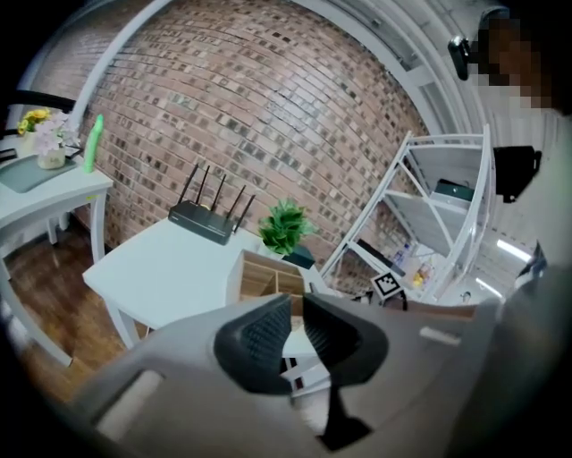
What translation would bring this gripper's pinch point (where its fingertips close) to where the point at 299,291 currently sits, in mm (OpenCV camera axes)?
(23, 135, 265)

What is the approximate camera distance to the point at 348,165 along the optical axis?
0.735 m

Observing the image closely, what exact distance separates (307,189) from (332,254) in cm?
47.2

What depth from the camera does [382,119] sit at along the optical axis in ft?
2.180

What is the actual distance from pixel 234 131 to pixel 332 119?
0.538 metres

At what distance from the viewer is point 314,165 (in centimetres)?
70.0

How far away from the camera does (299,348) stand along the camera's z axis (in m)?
0.274

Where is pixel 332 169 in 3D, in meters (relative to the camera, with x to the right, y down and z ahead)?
(0.253, -0.335, 0.727)

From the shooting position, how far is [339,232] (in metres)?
0.883

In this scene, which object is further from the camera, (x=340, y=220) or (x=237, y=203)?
(x=340, y=220)

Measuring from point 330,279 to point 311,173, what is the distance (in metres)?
0.807

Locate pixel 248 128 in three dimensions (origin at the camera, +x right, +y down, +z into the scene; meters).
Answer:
(-0.203, -0.489, 0.564)

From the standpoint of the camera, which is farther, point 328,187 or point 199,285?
point 328,187

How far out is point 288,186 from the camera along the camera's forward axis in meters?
0.710

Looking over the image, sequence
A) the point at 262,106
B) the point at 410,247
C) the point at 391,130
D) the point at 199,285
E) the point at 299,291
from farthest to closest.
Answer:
1. the point at 410,247
2. the point at 391,130
3. the point at 262,106
4. the point at 299,291
5. the point at 199,285

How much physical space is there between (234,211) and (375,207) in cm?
94.5

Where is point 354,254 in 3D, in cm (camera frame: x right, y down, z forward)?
(51.3, 21.5, 99.2)

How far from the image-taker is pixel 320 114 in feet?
1.982

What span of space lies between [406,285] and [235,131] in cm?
107.5

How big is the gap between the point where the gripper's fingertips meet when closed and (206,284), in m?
0.308

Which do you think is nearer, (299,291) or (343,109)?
(299,291)

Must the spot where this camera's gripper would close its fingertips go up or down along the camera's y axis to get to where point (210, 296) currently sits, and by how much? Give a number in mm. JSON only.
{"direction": "down", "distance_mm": 115}

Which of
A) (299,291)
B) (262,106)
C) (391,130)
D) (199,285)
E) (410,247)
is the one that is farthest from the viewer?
(410,247)

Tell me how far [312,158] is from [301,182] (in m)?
0.142

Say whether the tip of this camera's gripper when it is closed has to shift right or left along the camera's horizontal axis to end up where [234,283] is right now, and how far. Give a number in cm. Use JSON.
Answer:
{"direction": "left", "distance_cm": 13.3}

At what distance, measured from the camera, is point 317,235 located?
85.5cm

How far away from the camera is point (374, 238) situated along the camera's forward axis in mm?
984
